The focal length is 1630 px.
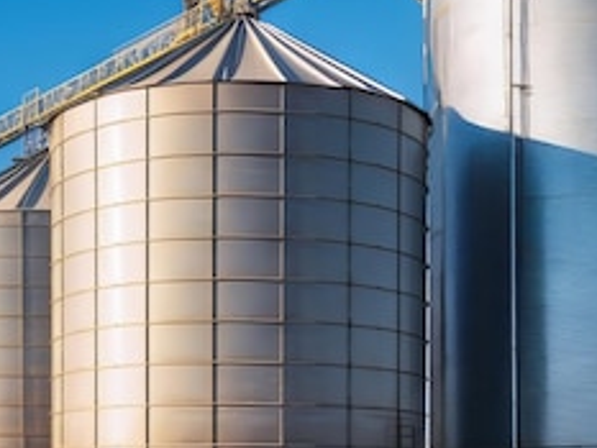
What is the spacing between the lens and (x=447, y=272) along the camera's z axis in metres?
59.0

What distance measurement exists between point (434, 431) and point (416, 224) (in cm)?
914

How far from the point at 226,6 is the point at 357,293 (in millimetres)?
22355

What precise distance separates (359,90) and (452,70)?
28.9ft

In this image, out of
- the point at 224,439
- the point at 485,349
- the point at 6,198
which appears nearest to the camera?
the point at 224,439

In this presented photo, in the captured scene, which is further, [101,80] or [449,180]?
[101,80]

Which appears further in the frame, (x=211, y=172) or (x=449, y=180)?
(x=449, y=180)

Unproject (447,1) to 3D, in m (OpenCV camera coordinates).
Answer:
(5.51, -8.27, 60.20)

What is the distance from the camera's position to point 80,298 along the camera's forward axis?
5169cm

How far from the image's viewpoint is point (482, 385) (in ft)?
187

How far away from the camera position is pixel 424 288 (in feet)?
178

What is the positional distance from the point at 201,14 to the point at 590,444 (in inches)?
1053

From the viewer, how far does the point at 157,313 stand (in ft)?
162

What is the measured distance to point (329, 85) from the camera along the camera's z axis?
51004 millimetres

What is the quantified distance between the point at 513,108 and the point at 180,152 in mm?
12832

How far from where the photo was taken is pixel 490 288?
57.0m

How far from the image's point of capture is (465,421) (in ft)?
189

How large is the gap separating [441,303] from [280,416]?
12267mm

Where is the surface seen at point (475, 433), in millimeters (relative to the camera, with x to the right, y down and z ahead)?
(6169, 7328, 57145)

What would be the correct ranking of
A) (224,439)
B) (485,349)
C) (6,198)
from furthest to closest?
1. (6,198)
2. (485,349)
3. (224,439)

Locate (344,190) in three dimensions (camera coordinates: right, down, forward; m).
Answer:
(1.43, -1.04, 50.58)

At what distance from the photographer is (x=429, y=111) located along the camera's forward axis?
61.4 m

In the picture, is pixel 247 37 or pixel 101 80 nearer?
pixel 247 37
